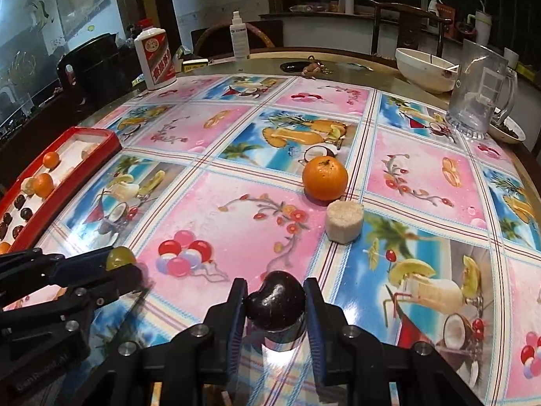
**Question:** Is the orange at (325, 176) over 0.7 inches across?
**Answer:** Yep.

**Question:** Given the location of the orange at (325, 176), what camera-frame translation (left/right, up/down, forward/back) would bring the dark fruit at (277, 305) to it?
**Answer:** Right 1.4 inches, up 2.8 inches and forward 2.7 inches.

